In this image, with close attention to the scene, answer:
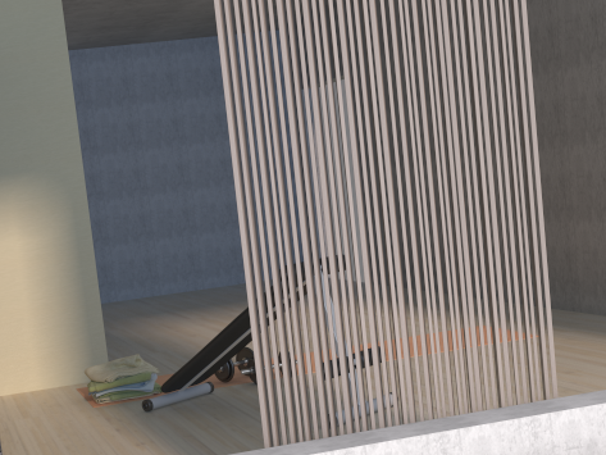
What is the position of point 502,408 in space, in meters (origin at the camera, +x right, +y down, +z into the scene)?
(0.70, 0.64, 4.05)

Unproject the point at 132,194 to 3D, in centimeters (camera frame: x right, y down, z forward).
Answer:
(-188, -37, 1250)

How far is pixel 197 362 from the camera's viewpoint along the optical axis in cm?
577

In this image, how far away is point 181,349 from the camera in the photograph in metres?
8.19

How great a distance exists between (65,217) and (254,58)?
11.7 feet

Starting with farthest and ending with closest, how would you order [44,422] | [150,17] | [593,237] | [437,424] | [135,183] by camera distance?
1. [135,183]
2. [150,17]
3. [593,237]
4. [44,422]
5. [437,424]

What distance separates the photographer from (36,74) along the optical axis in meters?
7.01

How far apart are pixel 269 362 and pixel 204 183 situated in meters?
9.04

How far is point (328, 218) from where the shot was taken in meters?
3.87

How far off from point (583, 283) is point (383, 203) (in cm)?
428

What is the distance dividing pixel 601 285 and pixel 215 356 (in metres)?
3.01

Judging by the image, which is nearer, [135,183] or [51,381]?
[51,381]

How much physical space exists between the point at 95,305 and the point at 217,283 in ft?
18.7

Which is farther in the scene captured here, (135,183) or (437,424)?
(135,183)

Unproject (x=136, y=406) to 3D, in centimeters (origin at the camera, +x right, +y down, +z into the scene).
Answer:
(-91, 98, 613)

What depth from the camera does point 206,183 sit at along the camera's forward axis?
12781mm

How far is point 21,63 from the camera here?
275 inches

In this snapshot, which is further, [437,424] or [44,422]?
[44,422]

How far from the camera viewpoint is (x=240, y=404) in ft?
19.4

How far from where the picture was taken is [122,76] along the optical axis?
12.5m

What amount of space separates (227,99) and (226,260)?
916 centimetres

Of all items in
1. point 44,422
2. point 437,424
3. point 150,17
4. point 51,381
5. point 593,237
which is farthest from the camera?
point 150,17

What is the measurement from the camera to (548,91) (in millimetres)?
8035
